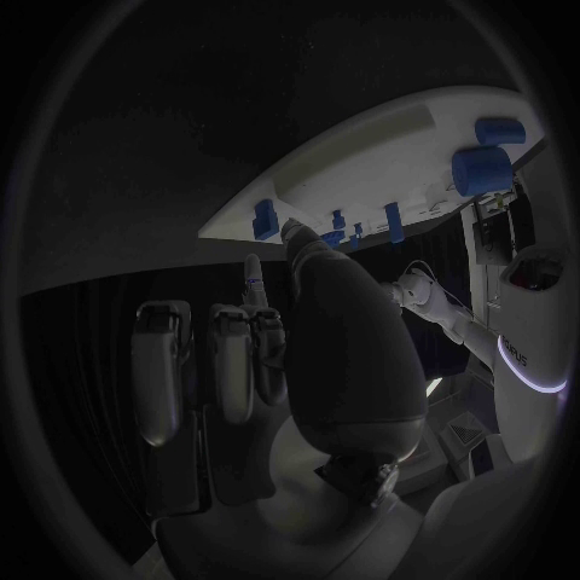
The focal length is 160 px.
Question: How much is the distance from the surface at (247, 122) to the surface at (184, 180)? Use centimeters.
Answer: Just about 5.6 centimeters.

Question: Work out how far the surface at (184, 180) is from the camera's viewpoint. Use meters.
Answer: Maybe 0.089 meters.

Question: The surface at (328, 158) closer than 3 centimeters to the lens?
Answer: No

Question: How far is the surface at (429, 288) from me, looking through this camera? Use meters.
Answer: The surface at (429, 288) sits about 0.406 meters away.

